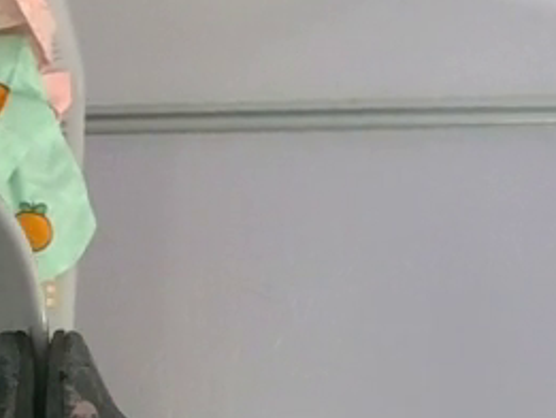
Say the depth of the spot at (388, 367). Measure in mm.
1083
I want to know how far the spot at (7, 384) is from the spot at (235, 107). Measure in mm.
1002
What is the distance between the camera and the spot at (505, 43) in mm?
966
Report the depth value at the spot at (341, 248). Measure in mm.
1106
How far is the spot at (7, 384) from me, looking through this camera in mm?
108
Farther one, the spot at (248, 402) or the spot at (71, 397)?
spot at (248, 402)
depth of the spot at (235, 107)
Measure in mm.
1100
